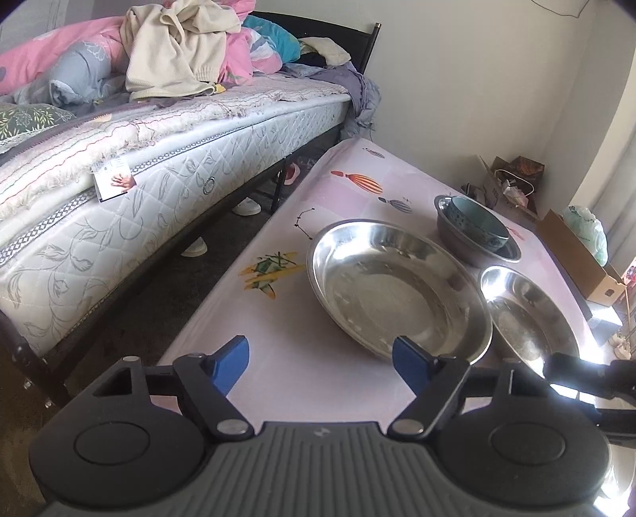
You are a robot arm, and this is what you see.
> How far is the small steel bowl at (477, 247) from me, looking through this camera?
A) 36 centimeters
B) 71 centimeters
A) 36 centimeters
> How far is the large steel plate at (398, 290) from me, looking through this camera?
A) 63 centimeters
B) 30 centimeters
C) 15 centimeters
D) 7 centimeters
B) 30 centimeters
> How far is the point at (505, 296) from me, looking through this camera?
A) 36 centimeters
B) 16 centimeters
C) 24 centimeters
A) 36 centimeters
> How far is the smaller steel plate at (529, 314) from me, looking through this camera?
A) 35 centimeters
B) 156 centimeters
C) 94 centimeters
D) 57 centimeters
A) 35 centimeters
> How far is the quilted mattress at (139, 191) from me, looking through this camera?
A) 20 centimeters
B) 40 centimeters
B) 40 centimeters
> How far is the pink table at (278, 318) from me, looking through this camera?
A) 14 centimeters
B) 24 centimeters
B) 24 centimeters
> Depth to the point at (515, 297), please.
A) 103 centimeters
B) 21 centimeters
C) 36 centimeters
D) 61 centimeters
C) 36 centimeters
